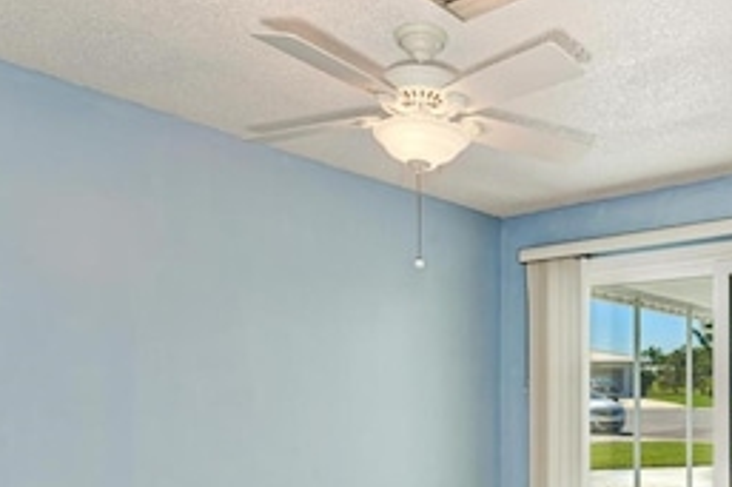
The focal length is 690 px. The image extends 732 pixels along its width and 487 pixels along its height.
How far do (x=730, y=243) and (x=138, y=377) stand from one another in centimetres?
329

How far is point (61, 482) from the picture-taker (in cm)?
297

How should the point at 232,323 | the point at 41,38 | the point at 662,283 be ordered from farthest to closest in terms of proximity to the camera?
the point at 662,283 > the point at 232,323 > the point at 41,38

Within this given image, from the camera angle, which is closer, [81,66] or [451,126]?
[451,126]

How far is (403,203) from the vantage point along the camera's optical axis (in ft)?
14.9

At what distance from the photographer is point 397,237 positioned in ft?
14.7

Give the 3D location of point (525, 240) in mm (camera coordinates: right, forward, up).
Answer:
(1196, 5022, -5)

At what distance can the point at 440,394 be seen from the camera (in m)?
4.55

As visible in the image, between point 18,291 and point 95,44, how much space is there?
989mm

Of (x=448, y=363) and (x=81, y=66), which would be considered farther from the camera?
(x=448, y=363)

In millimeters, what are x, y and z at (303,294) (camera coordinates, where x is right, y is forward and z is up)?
(-308, 3939, -317)

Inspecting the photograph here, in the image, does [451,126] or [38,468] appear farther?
[38,468]

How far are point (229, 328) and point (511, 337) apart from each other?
2239 millimetres

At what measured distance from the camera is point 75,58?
10.0 ft

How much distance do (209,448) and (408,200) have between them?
2.00 meters

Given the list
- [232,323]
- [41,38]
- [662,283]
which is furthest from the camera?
[662,283]

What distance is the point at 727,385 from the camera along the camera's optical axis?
12.5 ft

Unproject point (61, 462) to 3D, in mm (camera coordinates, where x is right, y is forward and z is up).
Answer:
(-1213, 2987, -928)

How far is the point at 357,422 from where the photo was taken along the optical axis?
4.06 m

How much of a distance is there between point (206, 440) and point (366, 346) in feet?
3.72

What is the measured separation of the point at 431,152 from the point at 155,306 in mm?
1719

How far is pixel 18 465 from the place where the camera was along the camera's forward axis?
2.88m

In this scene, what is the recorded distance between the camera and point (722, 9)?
7.35 ft
